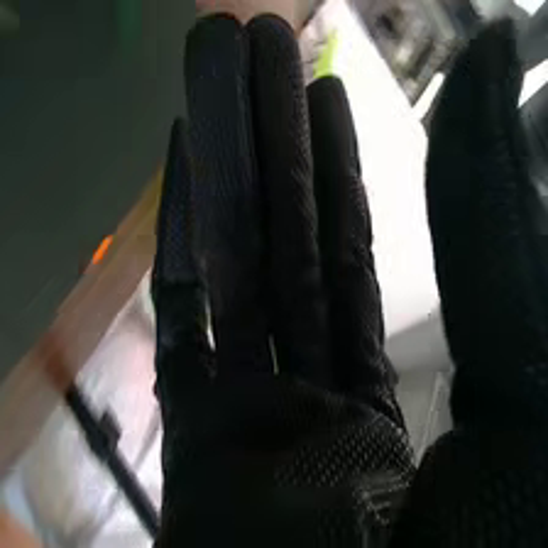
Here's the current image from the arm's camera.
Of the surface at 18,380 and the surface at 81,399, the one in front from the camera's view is the surface at 18,380.
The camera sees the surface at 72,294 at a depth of 10 inches.
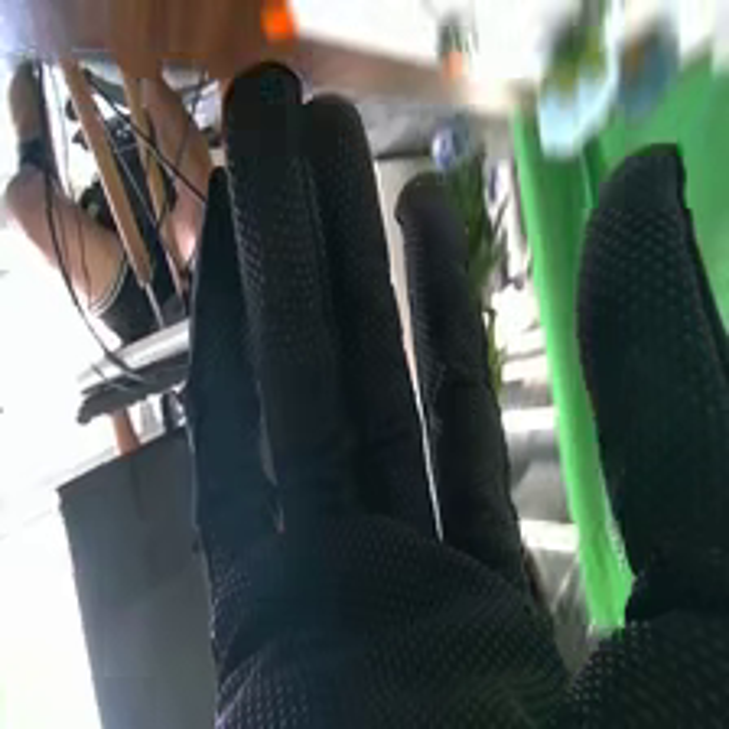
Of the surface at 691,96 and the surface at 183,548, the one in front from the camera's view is the surface at 183,548.
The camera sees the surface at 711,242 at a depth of 44 inches.
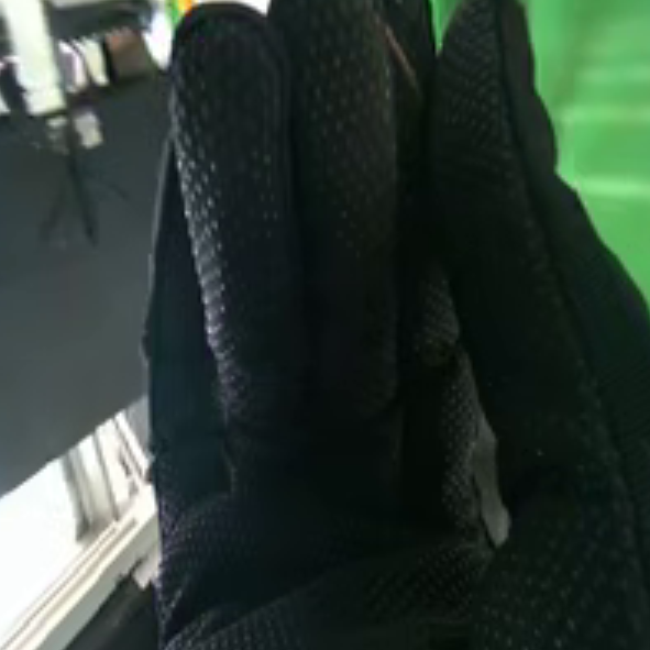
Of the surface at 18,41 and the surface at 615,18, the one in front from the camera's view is the surface at 18,41.
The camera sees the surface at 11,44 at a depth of 22 inches.
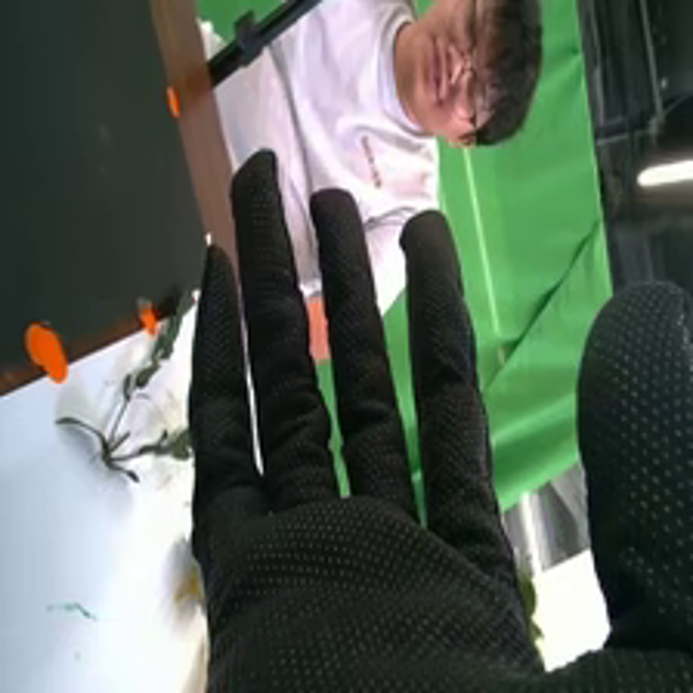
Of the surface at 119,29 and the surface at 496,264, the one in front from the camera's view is the surface at 119,29.
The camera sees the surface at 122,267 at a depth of 10 inches.
